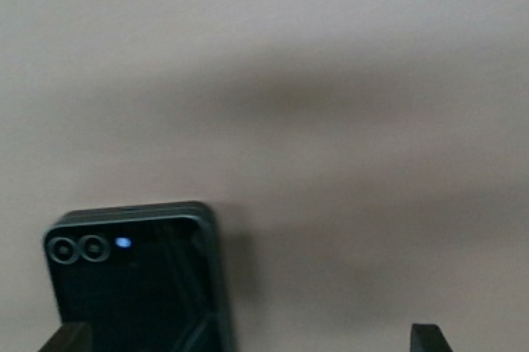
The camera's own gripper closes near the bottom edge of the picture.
[INFO] the small black phone left or right of hand: left
[INFO] the small black phone forward distance from tips along the tool axis (mm): 59
